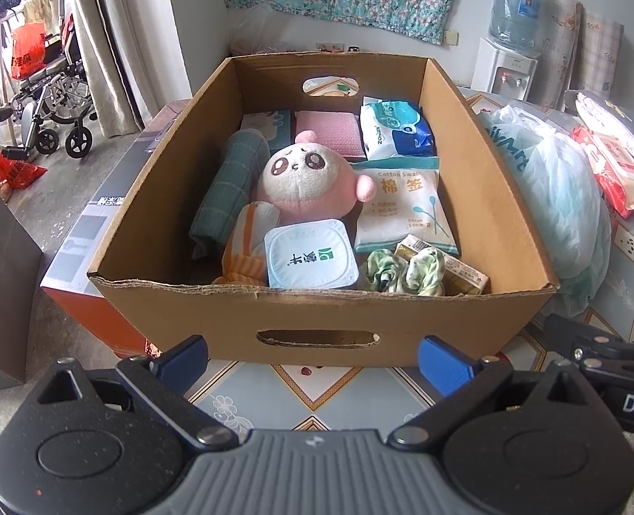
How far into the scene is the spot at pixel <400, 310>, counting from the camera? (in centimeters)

The camera sees the spot at pixel <400, 310> at a depth of 17.5 centimetres.

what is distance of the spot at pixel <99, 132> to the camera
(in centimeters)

Along the camera's viewing axis, the spot at pixel <99, 132> is 150.6 centimetres out.

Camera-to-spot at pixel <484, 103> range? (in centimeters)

The camera sees the spot at pixel <484, 103> at a depth of 55.5 centimetres.

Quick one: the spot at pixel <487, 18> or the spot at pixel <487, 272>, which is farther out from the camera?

As for the spot at pixel <487, 272> and the spot at pixel <487, 18>, the farther away is the spot at pixel <487, 18>.

